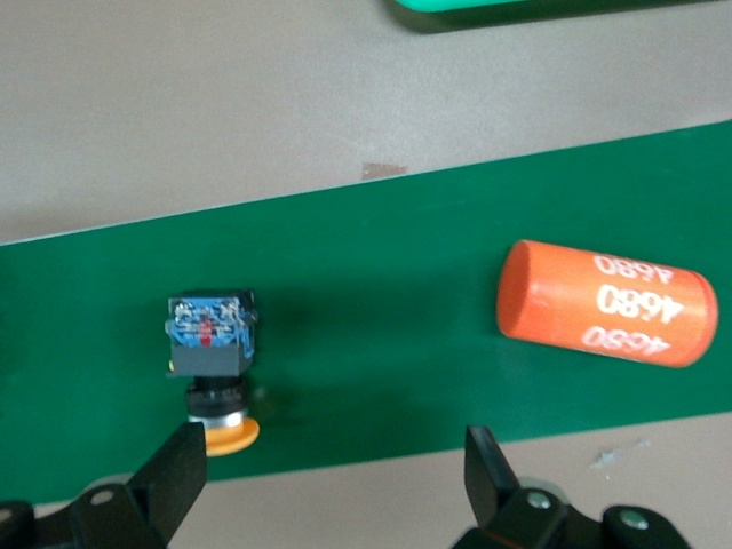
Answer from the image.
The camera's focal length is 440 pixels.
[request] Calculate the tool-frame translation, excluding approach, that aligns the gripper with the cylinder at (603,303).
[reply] right by 115 millimeters and up by 44 millimeters
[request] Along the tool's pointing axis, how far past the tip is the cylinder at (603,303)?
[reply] 35 millimeters
